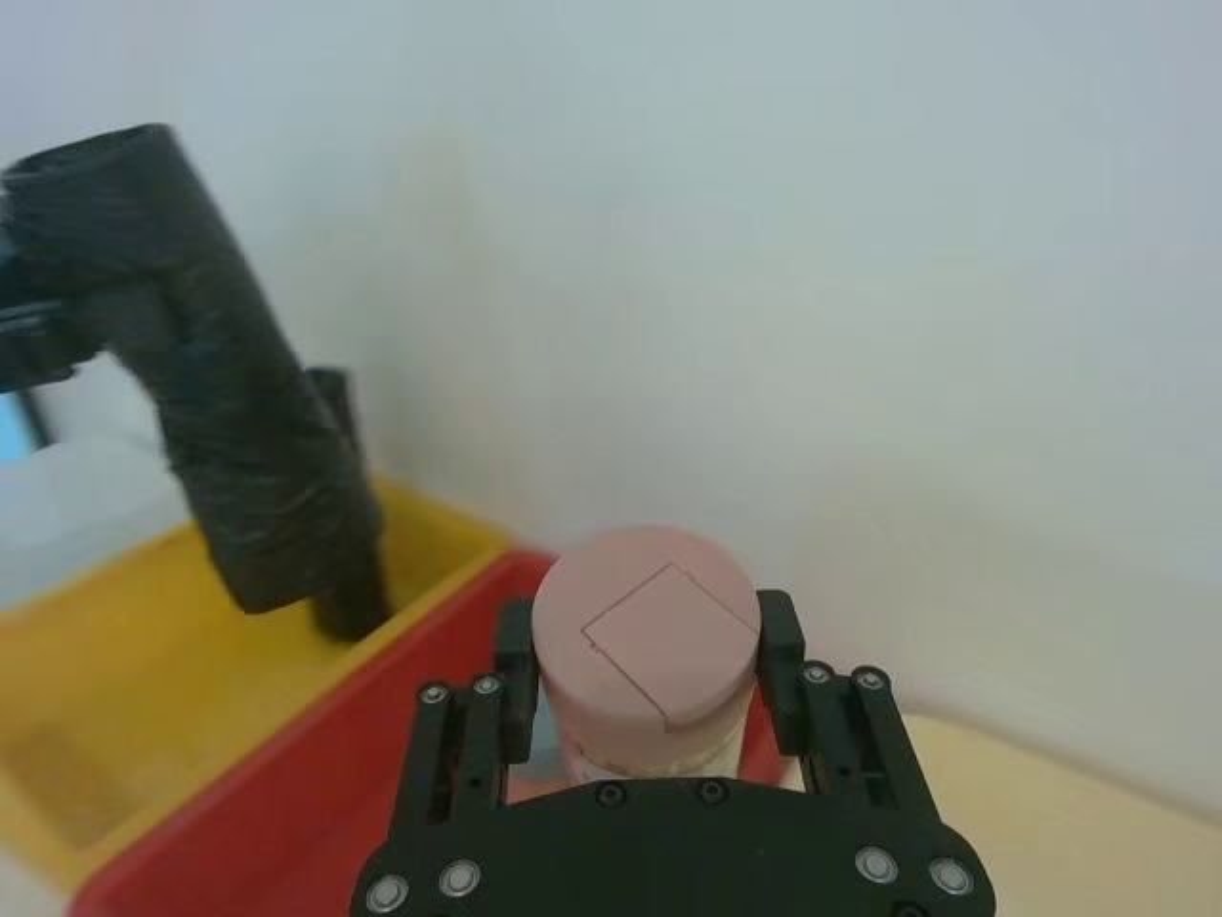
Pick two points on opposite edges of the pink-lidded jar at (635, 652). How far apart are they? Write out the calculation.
Physical span ≈ 4.6 cm
Opposite edges: (538, 657), (756, 648)
Span in the image = √((756 - 538)² + (657 - 648)²) = 218 px
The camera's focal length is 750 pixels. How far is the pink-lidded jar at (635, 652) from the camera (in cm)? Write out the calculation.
Depth = focal length · physical span / span in the image = 750 · 4.6 / 218 = 15.8 cm
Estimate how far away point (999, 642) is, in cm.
28.3
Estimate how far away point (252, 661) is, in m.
0.420
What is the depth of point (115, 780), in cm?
35.8
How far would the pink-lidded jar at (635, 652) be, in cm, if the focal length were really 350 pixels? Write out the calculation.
Depth = focal length · physical span / span in the image = 350 · 4.6 / 218 = 7.4 cm
